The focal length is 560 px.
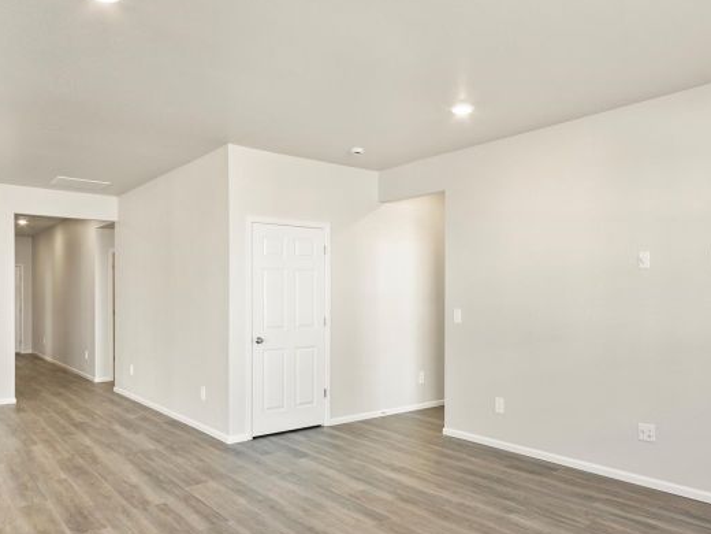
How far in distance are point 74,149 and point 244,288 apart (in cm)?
201

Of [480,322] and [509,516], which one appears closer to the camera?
[509,516]

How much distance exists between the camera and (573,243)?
4243mm

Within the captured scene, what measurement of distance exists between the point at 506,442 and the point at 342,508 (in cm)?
183

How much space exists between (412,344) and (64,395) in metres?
4.74

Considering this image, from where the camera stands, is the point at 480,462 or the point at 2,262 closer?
the point at 480,462

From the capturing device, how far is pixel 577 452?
4121mm

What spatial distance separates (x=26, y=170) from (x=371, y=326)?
4.08 m

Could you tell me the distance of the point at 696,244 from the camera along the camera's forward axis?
3486 millimetres

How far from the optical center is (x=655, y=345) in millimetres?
3673

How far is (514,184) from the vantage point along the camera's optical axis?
4724mm

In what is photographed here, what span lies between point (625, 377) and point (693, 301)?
2.36ft

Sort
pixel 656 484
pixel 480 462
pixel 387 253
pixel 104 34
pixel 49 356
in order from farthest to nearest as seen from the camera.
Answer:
1. pixel 49 356
2. pixel 387 253
3. pixel 480 462
4. pixel 656 484
5. pixel 104 34

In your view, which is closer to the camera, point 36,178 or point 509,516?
point 509,516

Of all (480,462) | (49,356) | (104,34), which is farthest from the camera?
(49,356)

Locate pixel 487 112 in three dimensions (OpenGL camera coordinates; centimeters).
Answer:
(99, 114, -415)

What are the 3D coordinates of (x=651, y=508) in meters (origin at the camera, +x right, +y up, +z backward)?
(1.86, -1.52, -3.30)

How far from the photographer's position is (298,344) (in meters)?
5.61

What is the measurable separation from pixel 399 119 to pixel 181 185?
2.83 m

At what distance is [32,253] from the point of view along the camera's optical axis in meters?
12.7

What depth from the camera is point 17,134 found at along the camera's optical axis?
5.01m

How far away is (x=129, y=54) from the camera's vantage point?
3.27m

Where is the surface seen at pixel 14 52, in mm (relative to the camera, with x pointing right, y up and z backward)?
(-1835, 1154, -3308)
